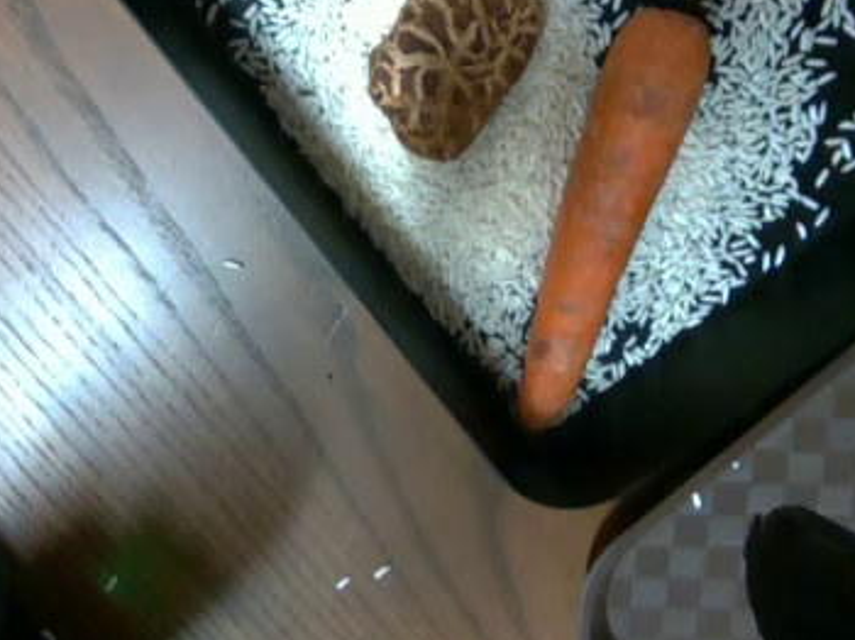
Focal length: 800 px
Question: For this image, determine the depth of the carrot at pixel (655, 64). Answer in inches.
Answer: The carrot at pixel (655, 64) lies at roughly 8.7 in from the camera.

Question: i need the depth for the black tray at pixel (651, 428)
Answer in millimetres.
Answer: The estimated depth of the black tray at pixel (651, 428) from the camera is 262 mm.

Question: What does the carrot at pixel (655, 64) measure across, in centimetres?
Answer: The carrot at pixel (655, 64) is approximately 2.4 cm in width.

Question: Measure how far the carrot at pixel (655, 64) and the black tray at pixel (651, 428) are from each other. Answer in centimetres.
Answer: The vector from the carrot at pixel (655, 64) to the black tray at pixel (651, 428) has a length of 11.8 cm.

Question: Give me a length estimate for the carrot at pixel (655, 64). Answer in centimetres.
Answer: Measured along its longest side, the carrot at pixel (655, 64) is about 13.5 cm.

